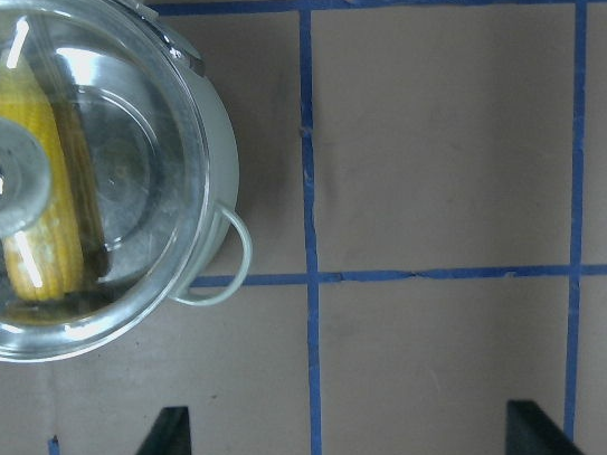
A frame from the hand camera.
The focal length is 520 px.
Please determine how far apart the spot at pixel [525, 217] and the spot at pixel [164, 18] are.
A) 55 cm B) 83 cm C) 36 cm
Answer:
C)
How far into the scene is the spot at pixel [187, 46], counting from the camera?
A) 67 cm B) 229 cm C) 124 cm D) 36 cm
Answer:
D)
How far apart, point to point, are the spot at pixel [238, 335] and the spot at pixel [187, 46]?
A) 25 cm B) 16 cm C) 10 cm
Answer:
A)
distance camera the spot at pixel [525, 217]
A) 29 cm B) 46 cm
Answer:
B)
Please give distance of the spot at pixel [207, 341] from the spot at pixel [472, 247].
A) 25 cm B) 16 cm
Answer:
A)
